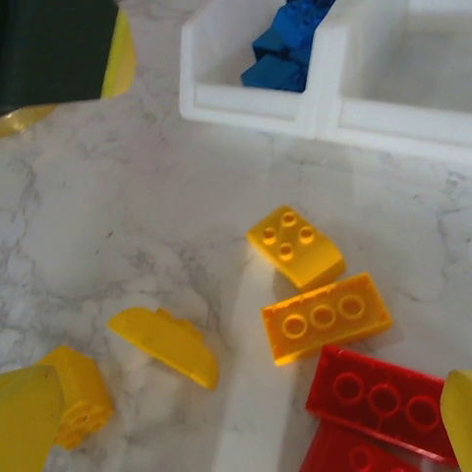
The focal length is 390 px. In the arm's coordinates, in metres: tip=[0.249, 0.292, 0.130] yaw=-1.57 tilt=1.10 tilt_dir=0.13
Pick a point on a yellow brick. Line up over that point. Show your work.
Yellow brick: at (305, 256)
Spot straight below the gripper: (310, 454)
Error right in the image ≈ 0.007 m
Error up in the image ≈ 0.101 m
Image right, in the arm's axes = (cos(yaw), sin(yaw)) = (cos(-1.57), sin(-1.57)) = (0.001, -1.000)
Image up, in the arm's axes = (-sin(yaw), cos(yaw)) = (1.000, 0.001)
Move = error right × image right + error up × image up = 0.007 × (0.001, -1.000) + 0.101 × (1.000, 0.001) = (0.101, -0.007) m
Goal = tip + move = (0.249, 0.292) + (0.101, -0.007) = (0.350, 0.285) m
Distance to move = √(0.101² + (-0.007)²) = 0.101 m
Lined up before moving (within 0.02 m)? 0.101 ≥ 0.02, so no
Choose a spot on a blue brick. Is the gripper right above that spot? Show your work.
Blue brick: at (267, 43)
Spot straight below the gripper: (310, 454)
Error right in the image ≈ -0.004 m
Error up in the image ≈ 0.307 m
Image right, in the arm's axes = (cos(yaw), sin(yaw)) = (cos(-1.57), sin(-1.57)) = (0.001, -1.000)
Image up, in the arm's axes = (-sin(yaw), cos(yaw)) = (1.000, 0.001)
Move = error right × image right + error up × image up = -0.004 × (0.001, -1.000) + 0.307 × (1.000, 0.001) = (0.307, 0.004) m
Goal = tip + move = (0.249, 0.292) + (0.307, 0.004) = (0.556, 0.296) m
Distance to move = √(0.307² + 0.004²) = 0.307 m
Lined up (within 0.02 m)? 0.307 ≥ 0.02, so no
